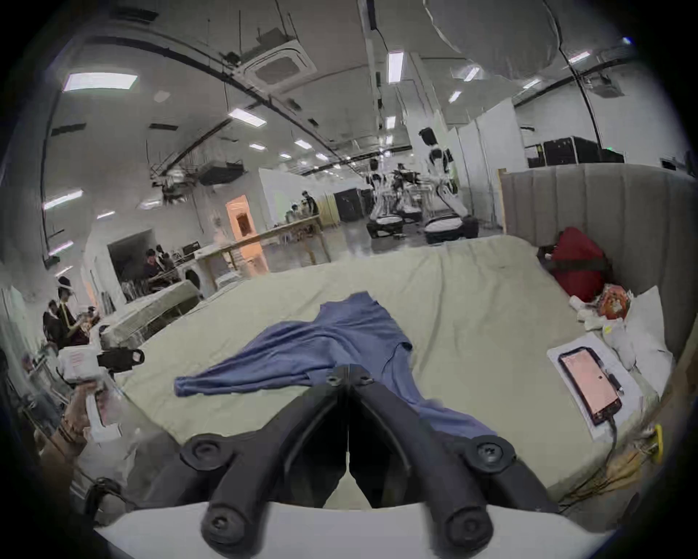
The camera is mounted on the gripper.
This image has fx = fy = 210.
Looking at this photo, is the surface at x=244, y=224 farther from the camera than the surface at x=480, y=338?
Yes.
Range to the surface at x=258, y=376? Use centimeters. Just the number.
40.2
Say which is nearer to the lens: the surface at x=479, y=180 or the surface at x=484, y=342.
surface at x=484, y=342
Judge whether the surface at x=424, y=359 lies more than 50 centimetres away from the camera.
No.
What is the distance between the camera and the surface at x=381, y=208? Use centimeters. Just the number.
379.5
Find the distance between the surface at x=484, y=342 and the surface at x=258, y=376. Use centimeters. Just the number.
49.0
